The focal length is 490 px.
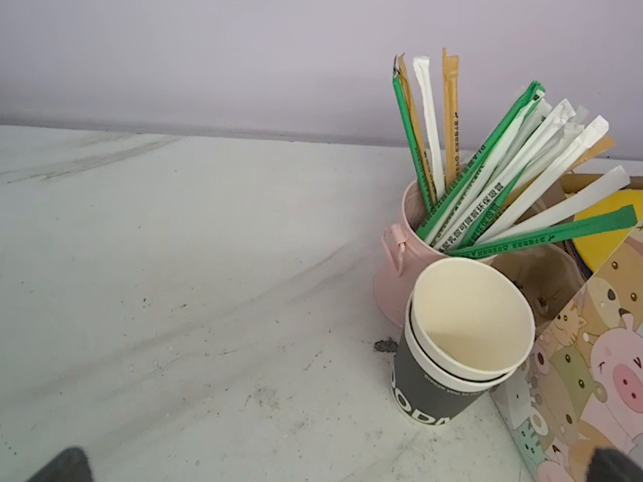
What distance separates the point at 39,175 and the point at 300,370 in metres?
0.34

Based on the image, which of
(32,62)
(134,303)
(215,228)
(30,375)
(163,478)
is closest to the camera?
(163,478)

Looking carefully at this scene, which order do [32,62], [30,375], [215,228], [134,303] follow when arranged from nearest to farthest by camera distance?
[30,375]
[134,303]
[215,228]
[32,62]

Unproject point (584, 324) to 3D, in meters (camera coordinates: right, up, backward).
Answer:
(0.176, -0.051, -0.325)

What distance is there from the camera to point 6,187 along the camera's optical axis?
20.65 inches

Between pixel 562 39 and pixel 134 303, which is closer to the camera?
pixel 134 303

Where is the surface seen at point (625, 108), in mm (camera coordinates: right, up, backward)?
(429, 176, -660)

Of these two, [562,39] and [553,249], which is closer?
[553,249]

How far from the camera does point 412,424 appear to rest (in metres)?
0.43

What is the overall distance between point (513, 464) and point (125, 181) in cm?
46.1

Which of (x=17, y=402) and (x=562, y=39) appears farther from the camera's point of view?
(x=562, y=39)

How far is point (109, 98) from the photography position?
600 millimetres

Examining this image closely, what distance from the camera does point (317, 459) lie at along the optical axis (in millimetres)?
404

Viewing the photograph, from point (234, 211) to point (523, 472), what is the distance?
35.9 cm

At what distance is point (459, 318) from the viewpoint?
39.6 centimetres

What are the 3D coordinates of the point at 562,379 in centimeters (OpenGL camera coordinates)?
(17.2, -9.1, -35.0)

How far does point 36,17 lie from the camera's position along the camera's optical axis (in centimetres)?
52.1

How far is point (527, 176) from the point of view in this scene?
402 mm

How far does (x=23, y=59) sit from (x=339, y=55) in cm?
35.6

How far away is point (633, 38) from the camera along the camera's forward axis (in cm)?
57.9

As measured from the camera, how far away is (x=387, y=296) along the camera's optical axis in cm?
46.9

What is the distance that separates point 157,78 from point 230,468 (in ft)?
1.35

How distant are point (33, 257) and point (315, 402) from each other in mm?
293
